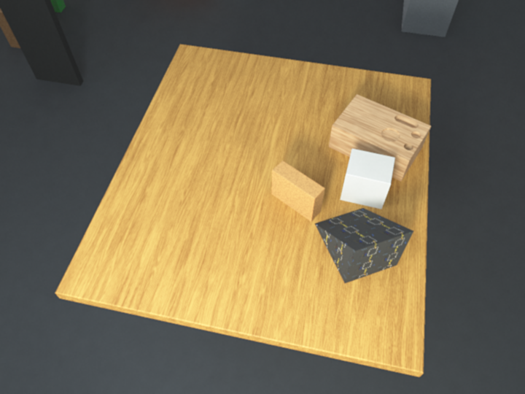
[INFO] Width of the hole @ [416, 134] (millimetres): 22
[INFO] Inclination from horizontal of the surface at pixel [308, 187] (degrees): 0
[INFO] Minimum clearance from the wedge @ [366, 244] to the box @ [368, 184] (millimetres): 7
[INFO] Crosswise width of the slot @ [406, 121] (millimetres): 24
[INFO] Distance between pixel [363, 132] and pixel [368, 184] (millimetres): 151
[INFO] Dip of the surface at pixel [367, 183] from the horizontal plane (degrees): 90
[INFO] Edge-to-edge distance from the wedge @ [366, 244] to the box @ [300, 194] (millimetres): 8
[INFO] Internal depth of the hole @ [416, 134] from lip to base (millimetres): 8
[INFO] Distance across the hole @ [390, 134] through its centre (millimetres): 42
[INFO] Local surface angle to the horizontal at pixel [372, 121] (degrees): 0
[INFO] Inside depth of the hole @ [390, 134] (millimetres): 5
